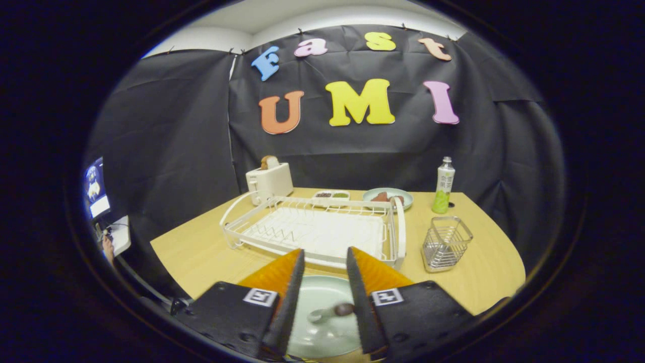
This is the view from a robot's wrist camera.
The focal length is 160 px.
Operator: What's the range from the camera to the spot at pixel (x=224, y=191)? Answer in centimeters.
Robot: 101.7 cm
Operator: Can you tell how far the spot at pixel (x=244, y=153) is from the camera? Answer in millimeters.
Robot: 1014 mm
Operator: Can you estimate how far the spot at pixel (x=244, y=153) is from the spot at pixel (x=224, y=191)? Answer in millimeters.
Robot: 352 mm
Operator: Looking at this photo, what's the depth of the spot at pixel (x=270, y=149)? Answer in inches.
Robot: 38.8 in
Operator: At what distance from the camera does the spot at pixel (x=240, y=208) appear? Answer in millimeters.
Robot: 631 mm
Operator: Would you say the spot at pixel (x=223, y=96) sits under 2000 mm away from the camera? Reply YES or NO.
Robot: YES
